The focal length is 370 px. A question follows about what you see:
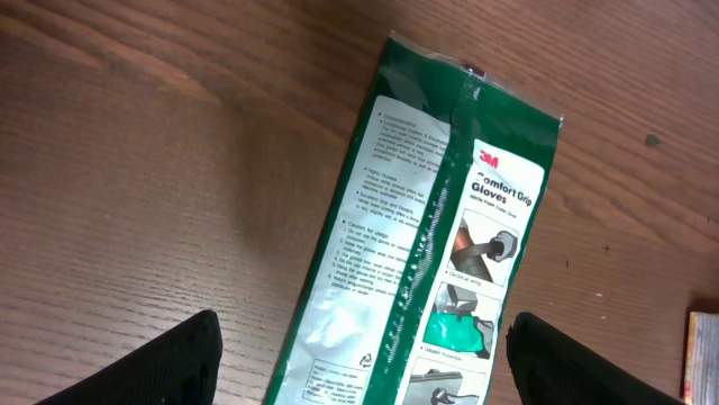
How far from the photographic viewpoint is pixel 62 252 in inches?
7.26

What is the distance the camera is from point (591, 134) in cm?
27.5

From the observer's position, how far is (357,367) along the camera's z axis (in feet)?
0.689

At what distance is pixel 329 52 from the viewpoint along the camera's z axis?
0.225 m

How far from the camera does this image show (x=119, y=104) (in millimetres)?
194

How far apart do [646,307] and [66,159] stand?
40.2 centimetres

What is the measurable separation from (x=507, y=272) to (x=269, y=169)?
6.57 inches

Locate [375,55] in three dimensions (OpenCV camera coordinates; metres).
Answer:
(0.009, -0.094, 0.232)

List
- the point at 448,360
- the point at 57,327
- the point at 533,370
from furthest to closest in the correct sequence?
the point at 448,360 → the point at 57,327 → the point at 533,370

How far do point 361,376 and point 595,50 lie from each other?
0.957 ft

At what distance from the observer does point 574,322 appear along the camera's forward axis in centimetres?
26.5

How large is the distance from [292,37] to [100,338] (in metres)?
0.196

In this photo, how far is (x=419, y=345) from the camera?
220mm

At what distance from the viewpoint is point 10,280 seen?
0.179 m

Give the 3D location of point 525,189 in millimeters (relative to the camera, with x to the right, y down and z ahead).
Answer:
(111, -9, 249)

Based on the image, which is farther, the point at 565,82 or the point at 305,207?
the point at 565,82

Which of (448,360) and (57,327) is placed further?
(448,360)

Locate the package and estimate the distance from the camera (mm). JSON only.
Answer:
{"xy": [451, 225], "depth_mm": 228}
